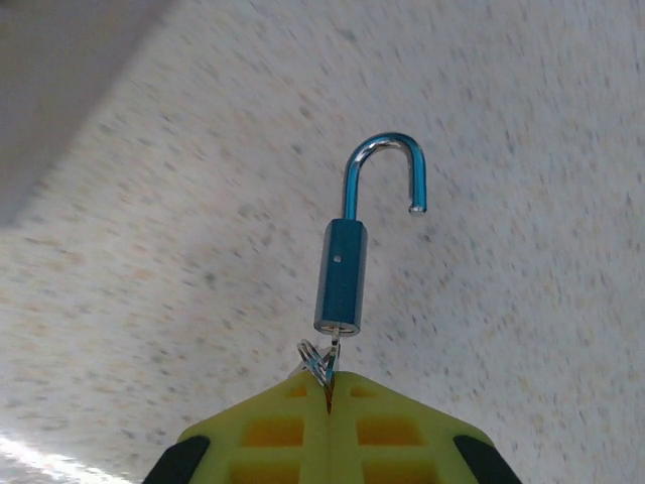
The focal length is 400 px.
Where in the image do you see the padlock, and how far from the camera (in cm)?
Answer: (341, 277), 8.6cm
